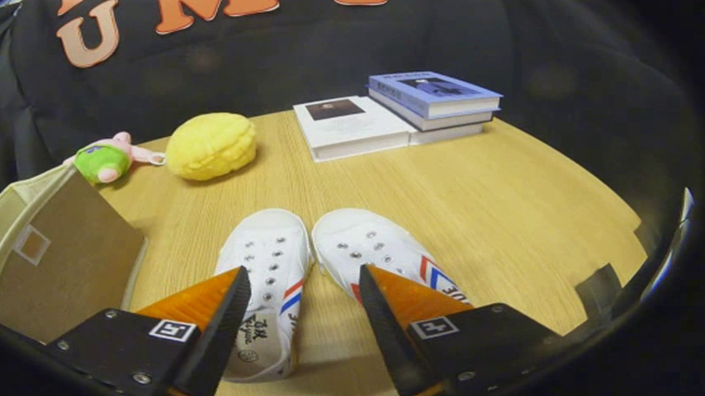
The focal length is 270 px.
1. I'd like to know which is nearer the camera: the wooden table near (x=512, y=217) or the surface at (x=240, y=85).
wooden table near (x=512, y=217)
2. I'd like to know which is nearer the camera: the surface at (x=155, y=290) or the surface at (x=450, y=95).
surface at (x=155, y=290)
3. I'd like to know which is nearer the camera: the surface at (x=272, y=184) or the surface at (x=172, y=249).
surface at (x=172, y=249)
